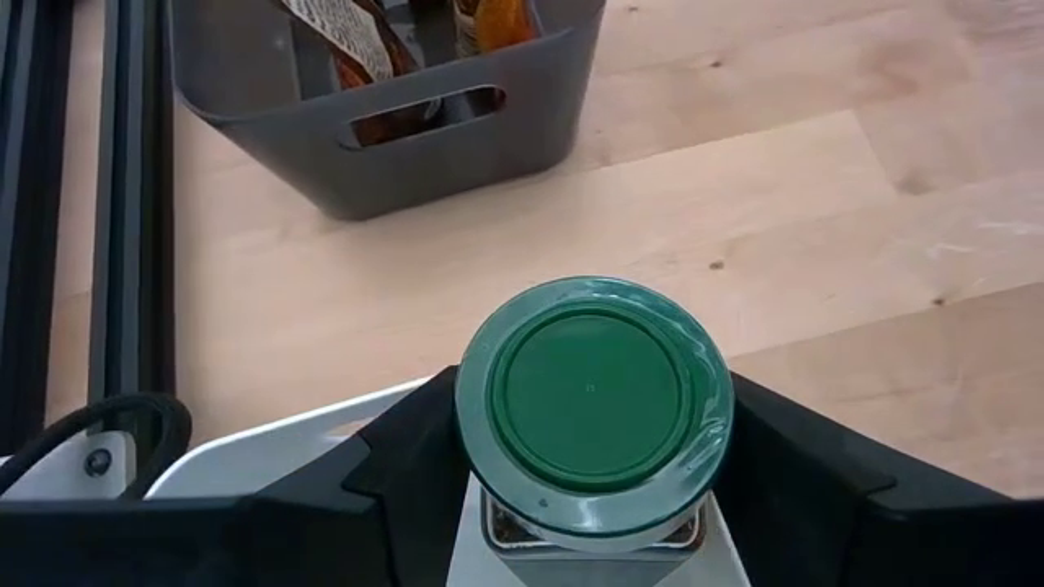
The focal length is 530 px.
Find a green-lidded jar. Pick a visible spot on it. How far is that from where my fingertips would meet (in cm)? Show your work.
Where the fingertips would meet: at (575, 391), depth ≈ 11.0 cm
Green-lidded jar: at (596, 383), depth ≈ 8.4 cm
Ahead = object depth − fingertip depth = 8.4 − 11.0 = -2.6 cm
Right of the fingertips ≈ 0.1 cm
Down from the fingertips ≈ -0.5 cm
Distance = √(ahead² + right² + down²) = √((-2.6)² + 0.1² + (-0.5)²) = 2.6 cm
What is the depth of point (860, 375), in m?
0.196
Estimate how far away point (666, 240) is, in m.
0.218
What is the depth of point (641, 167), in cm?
23.0
